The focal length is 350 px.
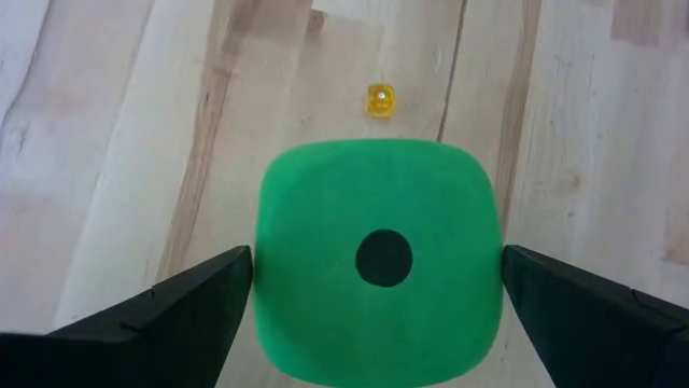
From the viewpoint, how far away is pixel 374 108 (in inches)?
7.27

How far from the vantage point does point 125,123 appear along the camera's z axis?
0.187 m

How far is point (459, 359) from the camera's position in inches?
4.05

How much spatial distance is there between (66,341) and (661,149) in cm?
26.5

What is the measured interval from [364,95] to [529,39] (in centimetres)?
10.3

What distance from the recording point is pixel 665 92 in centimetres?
19.9

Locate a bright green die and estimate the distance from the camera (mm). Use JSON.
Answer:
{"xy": [377, 259], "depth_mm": 104}

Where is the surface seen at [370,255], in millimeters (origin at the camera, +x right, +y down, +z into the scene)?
(7, 18, 104)

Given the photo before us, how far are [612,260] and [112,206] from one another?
26.8 cm

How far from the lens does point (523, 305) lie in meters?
0.096

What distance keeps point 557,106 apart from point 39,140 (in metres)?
0.285

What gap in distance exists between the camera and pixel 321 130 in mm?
190

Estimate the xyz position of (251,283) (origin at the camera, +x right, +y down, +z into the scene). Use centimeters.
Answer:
(-3.0, 2.7, 10.8)

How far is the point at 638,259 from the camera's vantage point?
187 millimetres

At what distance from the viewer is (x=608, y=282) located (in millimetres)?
79
